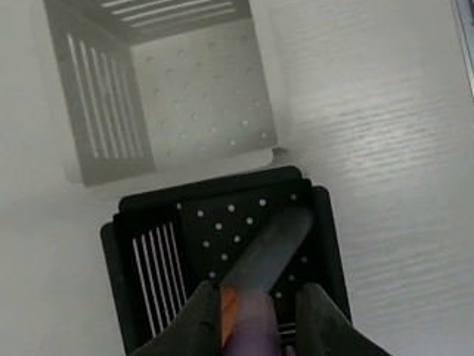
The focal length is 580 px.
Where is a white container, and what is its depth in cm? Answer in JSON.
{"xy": [157, 45], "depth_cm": 30.9}
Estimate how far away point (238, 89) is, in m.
0.309
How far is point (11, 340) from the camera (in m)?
0.332
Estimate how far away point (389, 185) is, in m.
0.312
